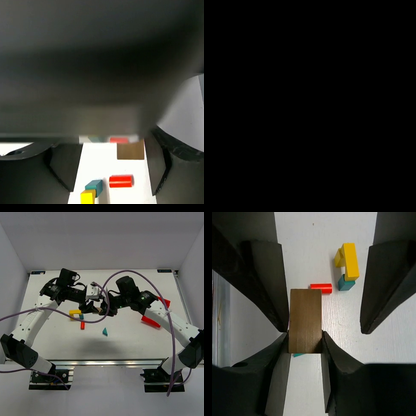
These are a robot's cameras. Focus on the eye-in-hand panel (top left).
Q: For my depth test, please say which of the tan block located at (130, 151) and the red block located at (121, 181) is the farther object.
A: It would be the red block.
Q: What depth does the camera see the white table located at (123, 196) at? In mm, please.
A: Close to 388 mm.
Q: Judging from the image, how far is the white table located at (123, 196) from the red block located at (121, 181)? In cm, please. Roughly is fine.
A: Around 4 cm, point to point.
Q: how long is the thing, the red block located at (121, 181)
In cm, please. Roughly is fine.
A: I'd guess 5 cm.
